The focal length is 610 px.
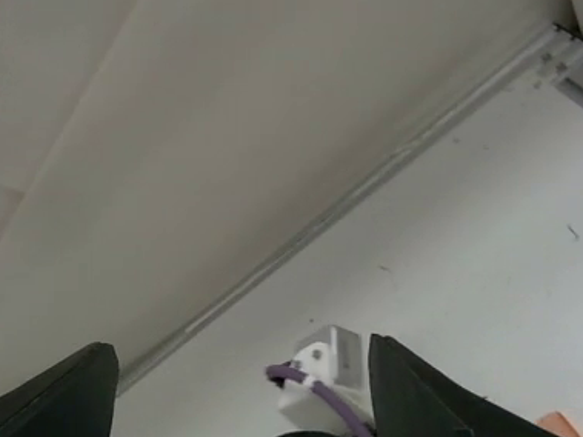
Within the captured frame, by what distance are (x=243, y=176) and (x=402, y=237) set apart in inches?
8.08

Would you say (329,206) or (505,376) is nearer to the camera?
(505,376)

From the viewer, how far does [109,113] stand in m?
0.65

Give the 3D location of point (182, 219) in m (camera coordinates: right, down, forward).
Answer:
(-0.138, 0.002, 0.764)

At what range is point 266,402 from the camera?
2.242 ft

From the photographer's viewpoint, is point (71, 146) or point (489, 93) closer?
point (71, 146)

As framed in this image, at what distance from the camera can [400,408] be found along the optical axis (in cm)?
11.5

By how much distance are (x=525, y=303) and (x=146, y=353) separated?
0.58 m

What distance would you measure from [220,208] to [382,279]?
227 millimetres

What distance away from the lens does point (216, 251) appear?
818 millimetres

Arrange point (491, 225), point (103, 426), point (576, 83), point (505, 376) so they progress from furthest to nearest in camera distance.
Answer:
point (576, 83), point (491, 225), point (505, 376), point (103, 426)

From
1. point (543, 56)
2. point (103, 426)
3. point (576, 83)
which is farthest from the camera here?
point (543, 56)

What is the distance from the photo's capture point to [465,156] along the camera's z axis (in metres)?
0.71

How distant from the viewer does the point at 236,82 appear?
0.67 meters

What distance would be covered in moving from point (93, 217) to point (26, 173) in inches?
3.73

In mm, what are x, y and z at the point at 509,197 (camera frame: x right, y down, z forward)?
(222, -20, 633)

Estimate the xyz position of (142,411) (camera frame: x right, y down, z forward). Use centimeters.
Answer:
(-20.8, 26.9, 82.1)

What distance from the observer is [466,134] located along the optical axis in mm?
723

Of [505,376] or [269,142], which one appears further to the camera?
[269,142]

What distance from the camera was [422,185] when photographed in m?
0.72

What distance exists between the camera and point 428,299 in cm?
62.4

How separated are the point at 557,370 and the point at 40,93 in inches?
21.47

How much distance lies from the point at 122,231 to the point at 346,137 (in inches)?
11.83
